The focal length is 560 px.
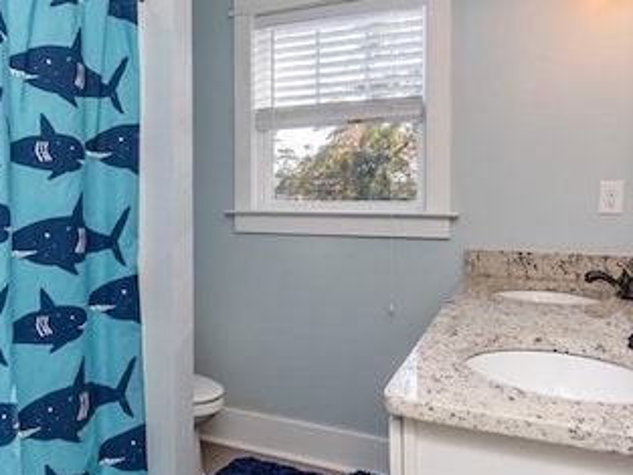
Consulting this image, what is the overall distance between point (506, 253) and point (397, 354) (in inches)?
23.4

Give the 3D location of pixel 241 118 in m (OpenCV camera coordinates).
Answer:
(-0.36, -0.57, 2.60)

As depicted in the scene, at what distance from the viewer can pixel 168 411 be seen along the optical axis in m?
1.73

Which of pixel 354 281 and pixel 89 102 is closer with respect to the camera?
pixel 89 102

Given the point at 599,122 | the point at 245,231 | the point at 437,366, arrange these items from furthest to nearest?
the point at 245,231 → the point at 599,122 → the point at 437,366

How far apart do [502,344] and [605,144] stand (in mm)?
1200

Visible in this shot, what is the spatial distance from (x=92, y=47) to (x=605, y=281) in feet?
6.21

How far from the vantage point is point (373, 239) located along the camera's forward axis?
2.48 meters

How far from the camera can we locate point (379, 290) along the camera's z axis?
2485mm

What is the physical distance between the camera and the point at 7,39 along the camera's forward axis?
119 cm

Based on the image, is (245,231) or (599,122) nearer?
(599,122)

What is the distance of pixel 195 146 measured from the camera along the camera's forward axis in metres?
2.71

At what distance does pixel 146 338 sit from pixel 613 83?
186 cm

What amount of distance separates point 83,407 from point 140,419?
0.22m

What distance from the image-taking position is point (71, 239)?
1.43m

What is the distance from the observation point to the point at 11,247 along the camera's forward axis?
123cm

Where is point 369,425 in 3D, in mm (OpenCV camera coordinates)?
(195, 789, 2520)

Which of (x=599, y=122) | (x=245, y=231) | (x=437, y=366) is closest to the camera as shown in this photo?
(x=437, y=366)

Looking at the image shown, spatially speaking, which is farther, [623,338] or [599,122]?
[599,122]

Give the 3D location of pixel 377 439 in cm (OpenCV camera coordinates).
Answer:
(23, 84, 250)

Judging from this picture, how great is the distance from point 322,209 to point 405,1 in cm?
94

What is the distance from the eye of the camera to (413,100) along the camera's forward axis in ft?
8.04

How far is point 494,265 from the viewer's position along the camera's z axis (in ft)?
7.73
